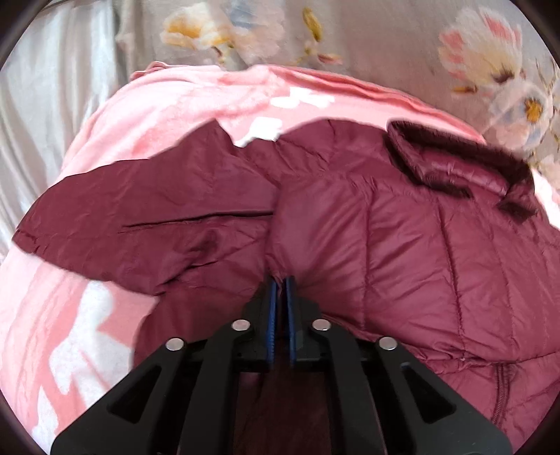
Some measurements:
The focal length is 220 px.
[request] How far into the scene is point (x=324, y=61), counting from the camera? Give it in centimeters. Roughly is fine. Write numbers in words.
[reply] thirty-one centimetres
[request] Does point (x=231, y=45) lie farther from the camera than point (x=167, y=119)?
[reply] yes
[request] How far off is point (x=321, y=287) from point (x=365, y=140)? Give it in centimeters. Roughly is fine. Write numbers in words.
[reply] seventeen centimetres
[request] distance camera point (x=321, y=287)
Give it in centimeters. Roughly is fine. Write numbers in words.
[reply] twelve centimetres
